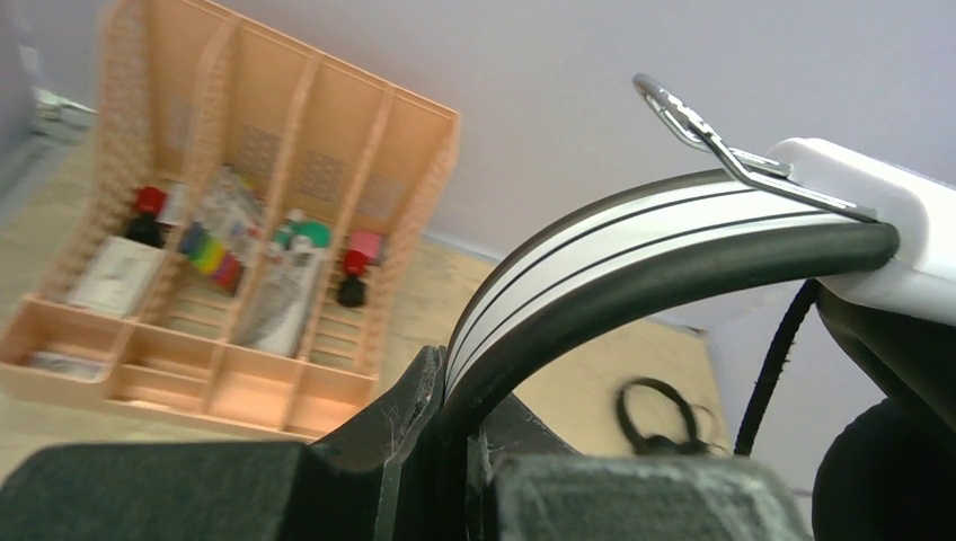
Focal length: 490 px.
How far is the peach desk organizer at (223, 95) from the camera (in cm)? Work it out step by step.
Actual span ≈ 40.7 cm
Opposite edges: (174, 421), (293, 39)
Span in the image = sqrt((293 - 174)^2 + (421 - 39)^2) = 400 px
Distance = focal length * actual span / span in the image = 490 * 40.7 / 400 = 49.9 cm
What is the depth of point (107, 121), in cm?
46.1
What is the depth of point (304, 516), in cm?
3.4
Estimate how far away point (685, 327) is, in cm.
100.7
